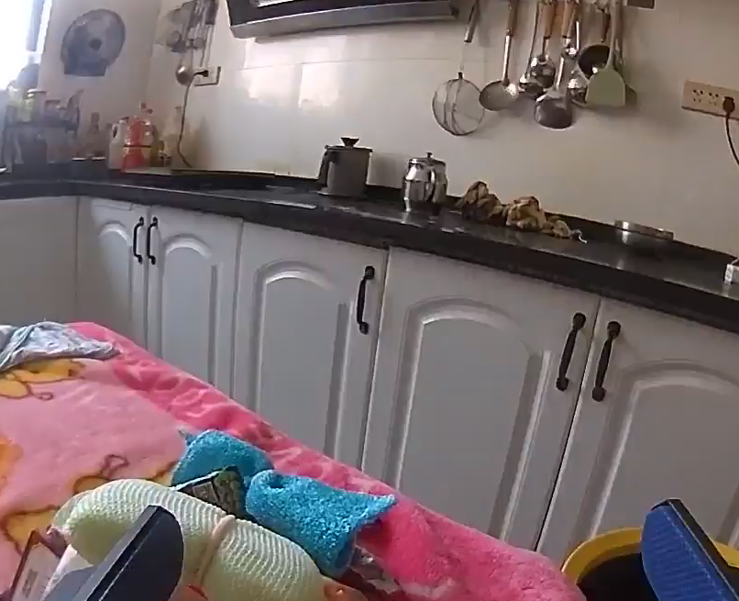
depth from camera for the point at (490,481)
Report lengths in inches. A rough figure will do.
I'd estimate 38 in.
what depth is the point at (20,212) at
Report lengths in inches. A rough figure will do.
I'd say 61 in.
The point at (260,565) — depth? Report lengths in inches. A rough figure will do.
Looks like 9 in.
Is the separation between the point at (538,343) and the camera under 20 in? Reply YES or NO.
NO.
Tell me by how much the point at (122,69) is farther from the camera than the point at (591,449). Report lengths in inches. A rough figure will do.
Approximately 54 in.
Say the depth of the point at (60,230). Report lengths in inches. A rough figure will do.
66 in, roughly.
